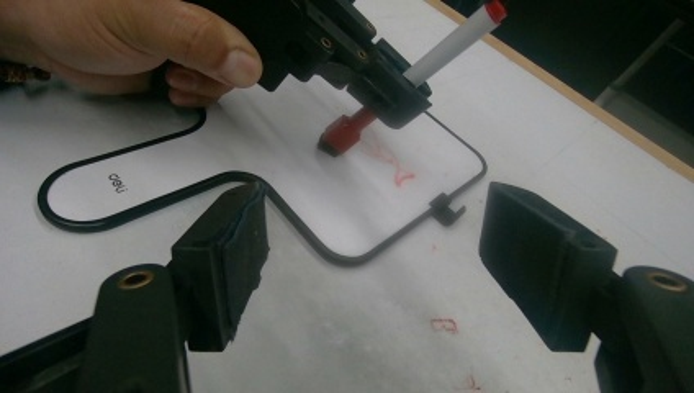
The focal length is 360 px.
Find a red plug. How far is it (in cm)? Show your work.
Pixel: (341, 136)
Opposite edges: (336, 119), (356, 143)
Span in the image = sqrt((356 - 336)^2 + (143 - 119)^2) = 31 px
Physical span ≈ 1.9 cm
Distance from the camera = focal length * physical span / span in the image = 360 * 1.9 / 31 = 22.1 cm
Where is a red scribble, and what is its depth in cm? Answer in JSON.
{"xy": [442, 323], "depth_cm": 17.6}
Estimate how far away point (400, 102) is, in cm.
17.8
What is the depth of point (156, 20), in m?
0.14
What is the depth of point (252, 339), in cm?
14.7
